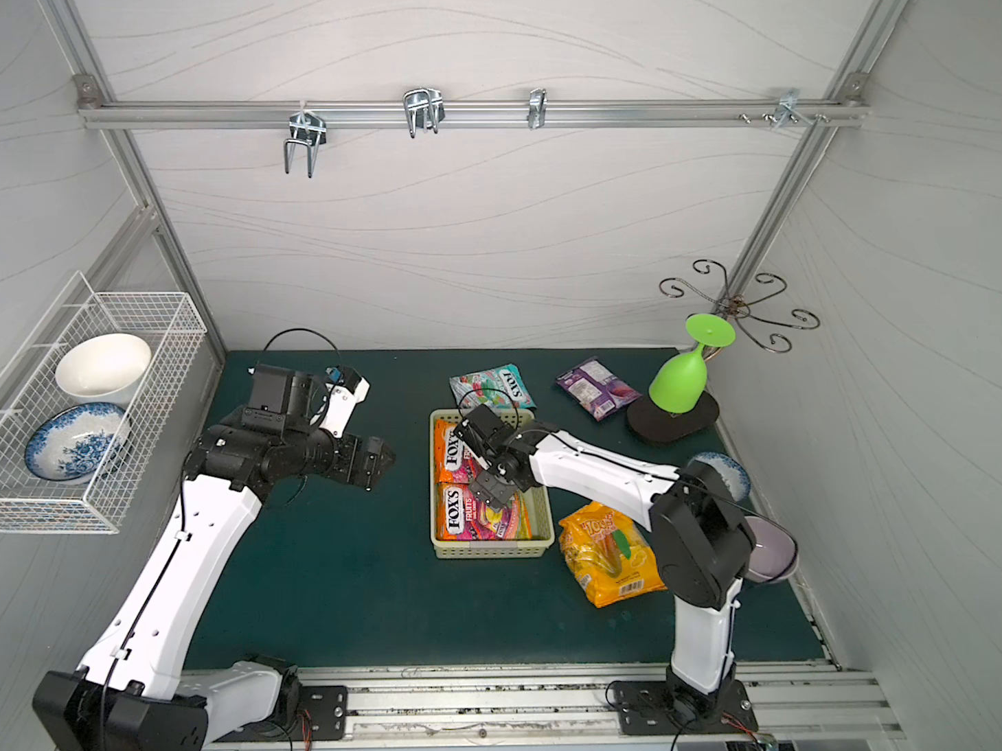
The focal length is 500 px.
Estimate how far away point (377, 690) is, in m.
0.78
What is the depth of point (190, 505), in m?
0.47
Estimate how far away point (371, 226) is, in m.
1.02
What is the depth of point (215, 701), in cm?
50.1
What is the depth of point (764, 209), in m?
1.00
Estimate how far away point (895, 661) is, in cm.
75.3
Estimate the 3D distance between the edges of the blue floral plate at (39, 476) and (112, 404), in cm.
11.7
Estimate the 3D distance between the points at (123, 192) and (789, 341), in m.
1.16
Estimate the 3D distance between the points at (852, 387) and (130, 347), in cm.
112.5
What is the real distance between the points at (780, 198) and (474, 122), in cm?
61.0
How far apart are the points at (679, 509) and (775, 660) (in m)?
0.52
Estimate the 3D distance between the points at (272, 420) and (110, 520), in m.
0.24
